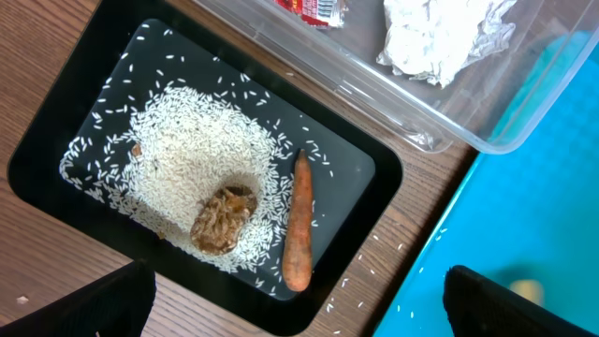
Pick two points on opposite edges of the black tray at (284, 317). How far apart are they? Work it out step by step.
True span: about 27.8 cm
Edges: (57, 80), (354, 252)
Span in pixels = sqrt((354 - 57)^2 + (252 - 80)^2) = 343 px
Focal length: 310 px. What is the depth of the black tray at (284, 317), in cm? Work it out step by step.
Distance from the camera = focal length * true span / span in pixels = 310 * 27.8 / 343 = 25.1 cm
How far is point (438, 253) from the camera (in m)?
0.302
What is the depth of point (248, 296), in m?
0.283
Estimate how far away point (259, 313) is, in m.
0.274
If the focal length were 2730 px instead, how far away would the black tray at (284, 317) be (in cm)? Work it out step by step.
Distance from the camera = focal length * true span / span in pixels = 2730 * 27.8 / 343 = 221.3 cm
